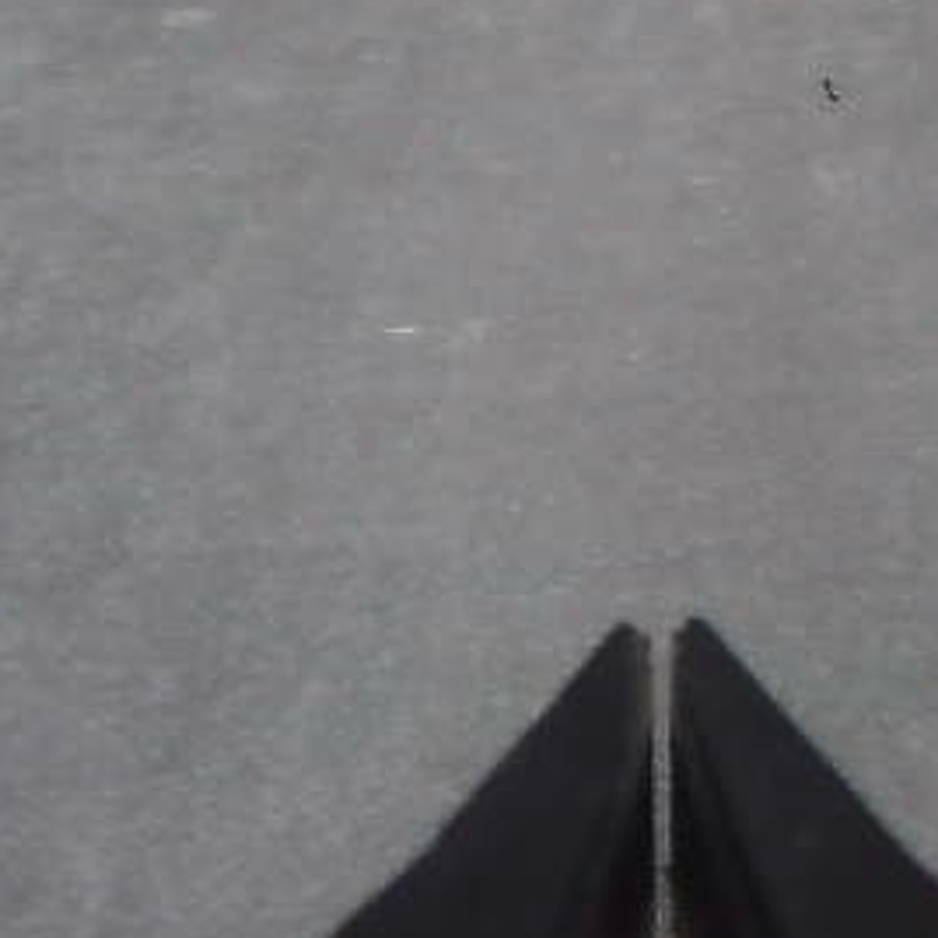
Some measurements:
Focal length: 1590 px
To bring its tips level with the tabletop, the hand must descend 12 cm.
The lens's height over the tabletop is 21 cm.
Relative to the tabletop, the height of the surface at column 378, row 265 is 0 cm.
